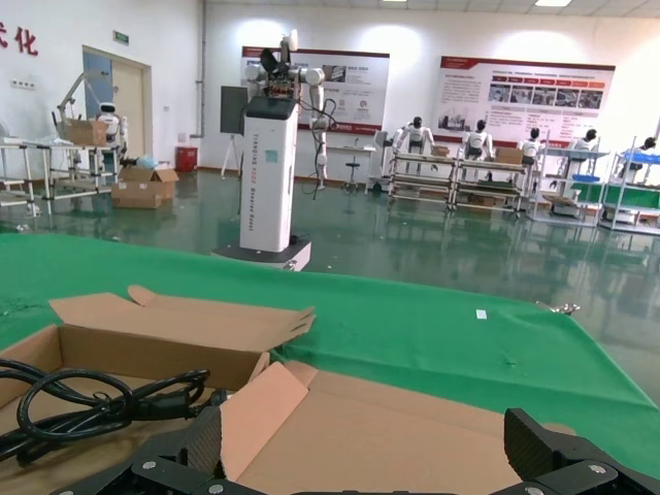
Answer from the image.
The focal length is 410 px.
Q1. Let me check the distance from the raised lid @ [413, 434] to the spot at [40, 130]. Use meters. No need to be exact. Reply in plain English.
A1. The vector from the raised lid @ [413, 434] to the spot at [40, 130] has a length of 5.83 m.

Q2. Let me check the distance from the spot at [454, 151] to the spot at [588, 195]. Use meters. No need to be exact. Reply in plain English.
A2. The vector from the spot at [454, 151] to the spot at [588, 195] has a length of 1.95 m.

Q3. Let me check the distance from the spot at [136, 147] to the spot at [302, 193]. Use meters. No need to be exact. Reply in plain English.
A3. The vector from the spot at [136, 147] to the spot at [302, 193] has a length of 2.61 m.

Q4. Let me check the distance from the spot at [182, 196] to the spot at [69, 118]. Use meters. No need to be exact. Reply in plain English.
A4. The vector from the spot at [182, 196] to the spot at [69, 118] has a length of 1.57 m.

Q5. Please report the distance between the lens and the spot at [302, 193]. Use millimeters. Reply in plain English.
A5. The range from the camera to the spot at [302, 193] is 6030 mm.

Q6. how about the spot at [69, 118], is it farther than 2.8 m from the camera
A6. yes

